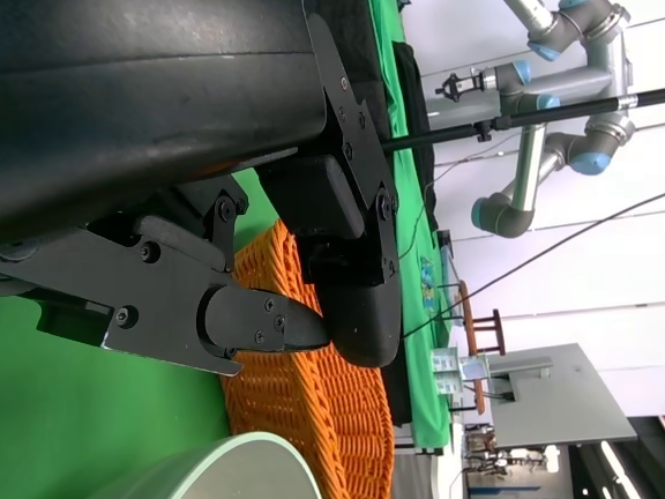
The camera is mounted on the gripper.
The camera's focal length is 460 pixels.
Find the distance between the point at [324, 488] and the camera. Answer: 301 mm.
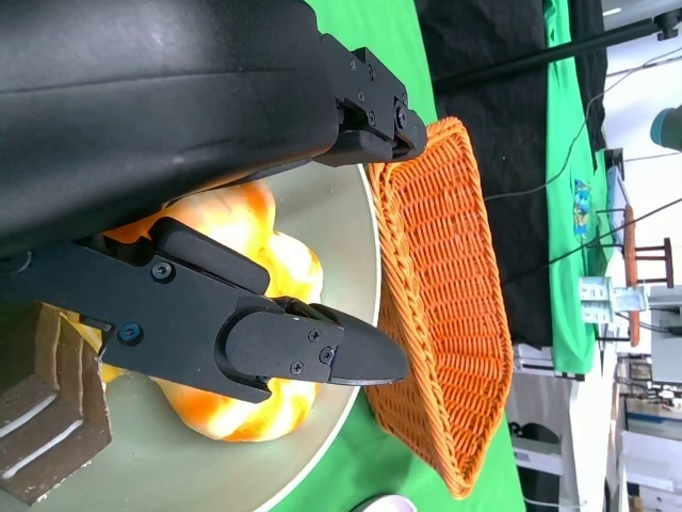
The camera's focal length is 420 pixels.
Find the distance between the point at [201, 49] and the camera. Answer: 67 mm.
